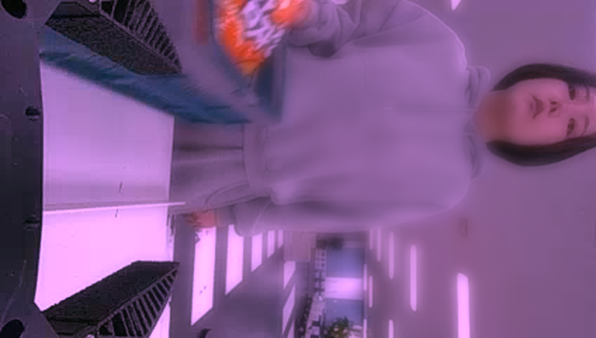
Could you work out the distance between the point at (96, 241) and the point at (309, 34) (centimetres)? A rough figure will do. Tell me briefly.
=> It's about 50 cm.
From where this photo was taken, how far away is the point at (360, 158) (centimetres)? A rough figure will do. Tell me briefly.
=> I'd say 61 cm.
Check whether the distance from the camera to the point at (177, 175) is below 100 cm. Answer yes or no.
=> Yes.
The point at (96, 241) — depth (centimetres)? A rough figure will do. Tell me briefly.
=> 40 cm, roughly.
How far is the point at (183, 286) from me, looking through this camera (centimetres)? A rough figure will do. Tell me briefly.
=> 220 cm, roughly.
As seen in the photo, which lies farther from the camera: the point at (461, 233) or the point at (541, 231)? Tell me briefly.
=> The point at (461, 233), I'd say.
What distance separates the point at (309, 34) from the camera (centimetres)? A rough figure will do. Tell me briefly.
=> Maybe 60 cm.
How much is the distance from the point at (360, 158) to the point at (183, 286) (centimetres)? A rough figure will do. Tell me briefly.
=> Estimated: 205 cm.
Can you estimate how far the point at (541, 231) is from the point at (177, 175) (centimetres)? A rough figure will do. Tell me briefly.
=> Around 278 cm.
